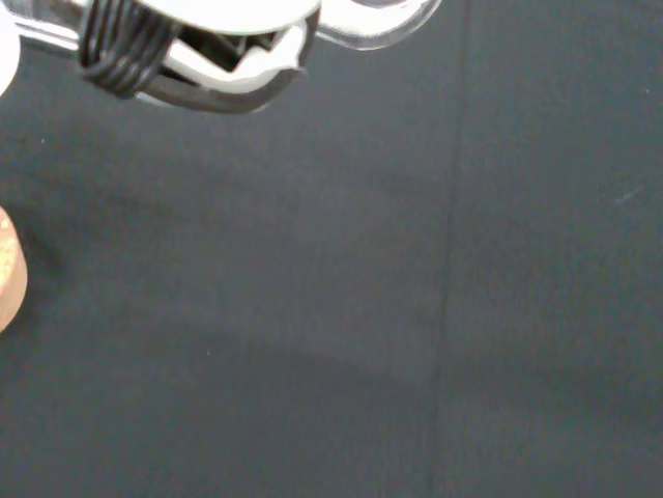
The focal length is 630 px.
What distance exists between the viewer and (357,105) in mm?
426

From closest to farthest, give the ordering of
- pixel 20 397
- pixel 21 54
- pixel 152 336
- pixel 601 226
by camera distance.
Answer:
pixel 20 397
pixel 152 336
pixel 21 54
pixel 601 226

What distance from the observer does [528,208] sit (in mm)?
419

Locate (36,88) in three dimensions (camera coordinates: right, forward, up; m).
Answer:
(-0.171, 0.367, 0.093)

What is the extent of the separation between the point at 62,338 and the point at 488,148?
0.293 meters

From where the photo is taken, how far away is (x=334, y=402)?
31.9 cm

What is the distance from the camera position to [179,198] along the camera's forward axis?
0.355 meters

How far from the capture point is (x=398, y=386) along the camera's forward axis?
0.332 metres

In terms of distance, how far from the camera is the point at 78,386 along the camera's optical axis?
0.957ft

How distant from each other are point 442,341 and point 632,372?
0.118m

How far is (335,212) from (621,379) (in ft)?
0.632

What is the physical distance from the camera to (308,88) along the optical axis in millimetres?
422

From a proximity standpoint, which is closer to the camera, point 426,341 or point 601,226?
point 426,341

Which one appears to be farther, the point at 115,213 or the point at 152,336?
the point at 115,213

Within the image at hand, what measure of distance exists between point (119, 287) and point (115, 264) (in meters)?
0.014

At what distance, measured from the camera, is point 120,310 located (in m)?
0.314

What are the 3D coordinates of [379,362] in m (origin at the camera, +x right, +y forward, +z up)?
(0.024, 0.336, -0.060)

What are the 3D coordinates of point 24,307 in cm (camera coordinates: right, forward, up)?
(-14.7, 30.3, -2.7)

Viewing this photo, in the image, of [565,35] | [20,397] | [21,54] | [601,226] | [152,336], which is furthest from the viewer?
[565,35]

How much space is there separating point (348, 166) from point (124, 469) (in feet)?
0.705

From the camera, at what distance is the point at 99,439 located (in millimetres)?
283

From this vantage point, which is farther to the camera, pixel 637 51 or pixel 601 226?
pixel 637 51
